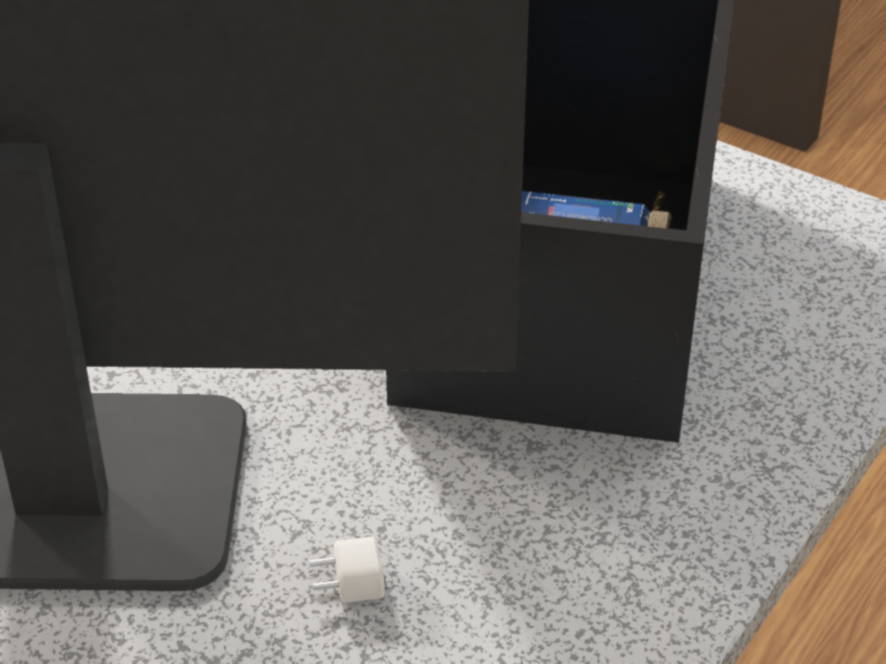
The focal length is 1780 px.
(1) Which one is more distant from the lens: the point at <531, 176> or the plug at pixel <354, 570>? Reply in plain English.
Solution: Between the point at <531, 176> and the plug at pixel <354, 570>, the object deeper in the scene is the point at <531, 176>.
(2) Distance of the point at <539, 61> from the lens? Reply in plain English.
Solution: Judging by eye, the point at <539, 61> is 135.9 cm from the camera.
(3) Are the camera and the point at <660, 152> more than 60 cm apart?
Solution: yes
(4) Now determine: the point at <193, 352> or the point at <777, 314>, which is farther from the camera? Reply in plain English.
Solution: Of the point at <193, 352> and the point at <777, 314>, the camera is farther from the point at <777, 314>.
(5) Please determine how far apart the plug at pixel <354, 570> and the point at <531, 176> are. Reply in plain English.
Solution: The real-world distance between the plug at pixel <354, 570> and the point at <531, 176> is approximately 44.8 cm.
